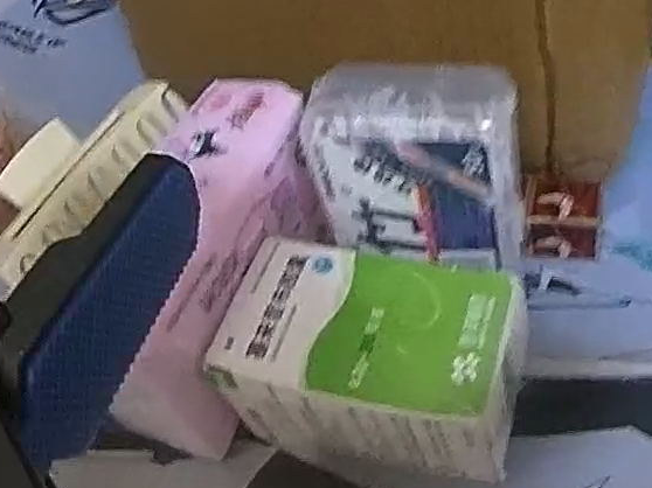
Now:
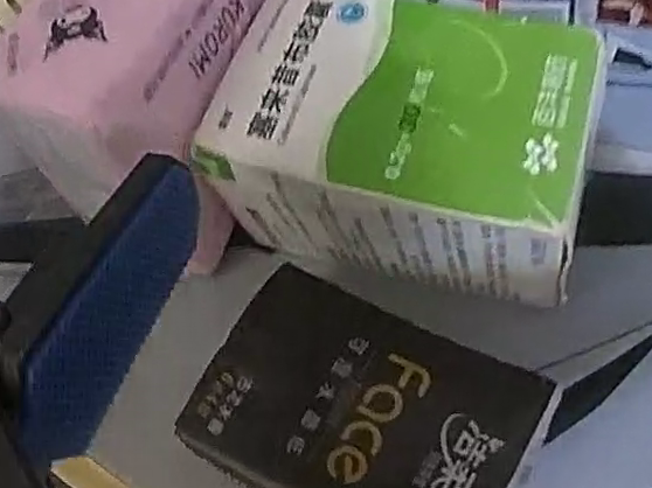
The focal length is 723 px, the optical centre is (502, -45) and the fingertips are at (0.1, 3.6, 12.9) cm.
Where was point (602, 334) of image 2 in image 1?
out of view
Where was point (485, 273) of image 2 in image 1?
[435, 457]
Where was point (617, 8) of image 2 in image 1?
[548, 246]
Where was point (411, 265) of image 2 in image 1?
[377, 452]
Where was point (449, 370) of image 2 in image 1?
out of view
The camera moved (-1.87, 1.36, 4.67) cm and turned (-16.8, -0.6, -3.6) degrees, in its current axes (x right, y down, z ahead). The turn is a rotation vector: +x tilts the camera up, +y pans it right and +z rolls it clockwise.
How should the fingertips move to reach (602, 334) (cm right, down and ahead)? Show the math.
Match in image 1: out of view, so can't triangulate
Depth by eye ≈ 14.3 cm
Right of the camera ≈ 2.2 cm
Down from the camera ≈ 8.4 cm
Offset = (right, down, depth) − fingertips = (2.2, 8.4, 14.3) − (0.1, 3.6, 12.9) = (2.1, 4.8, 1.4) cm
Between the fingers? no
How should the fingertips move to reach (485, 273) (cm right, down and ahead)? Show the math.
Match in image 1: (435, 457)
Lens distortion: too large to triangulate
Depth by eye ≈ 13.8 cm
Right of the camera ≈ -0.4 cm
Down from the camera ≈ 6.5 cm
Offset = (right, down, depth) − fingertips = (-0.4, 6.5, 13.8) − (0.1, 3.6, 12.9) = (-0.5, 2.9, 0.9) cm
Between the fingers? no
